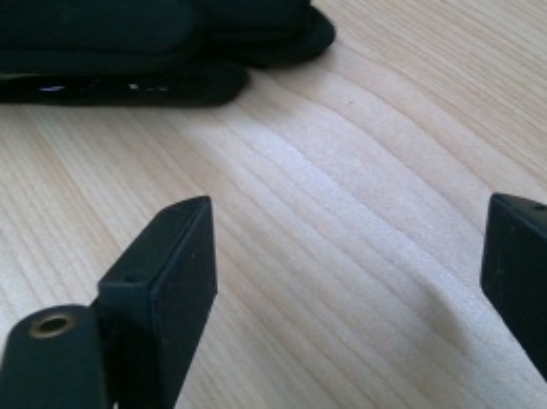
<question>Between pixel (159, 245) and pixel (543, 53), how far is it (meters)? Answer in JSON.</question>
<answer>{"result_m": 0.148}</answer>
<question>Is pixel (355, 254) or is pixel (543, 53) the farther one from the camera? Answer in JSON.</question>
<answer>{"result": "pixel (543, 53)"}</answer>
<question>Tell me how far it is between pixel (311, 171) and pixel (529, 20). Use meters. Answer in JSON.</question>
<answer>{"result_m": 0.102}</answer>
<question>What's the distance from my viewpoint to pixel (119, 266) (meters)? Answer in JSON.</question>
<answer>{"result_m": 0.070}</answer>
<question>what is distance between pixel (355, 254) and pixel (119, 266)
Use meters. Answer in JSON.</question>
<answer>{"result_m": 0.072}</answer>
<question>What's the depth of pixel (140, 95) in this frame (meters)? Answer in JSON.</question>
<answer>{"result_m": 0.149}</answer>
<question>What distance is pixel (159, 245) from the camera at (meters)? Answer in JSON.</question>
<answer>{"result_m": 0.076}</answer>
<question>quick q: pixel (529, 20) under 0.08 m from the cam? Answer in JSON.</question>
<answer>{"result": false}</answer>
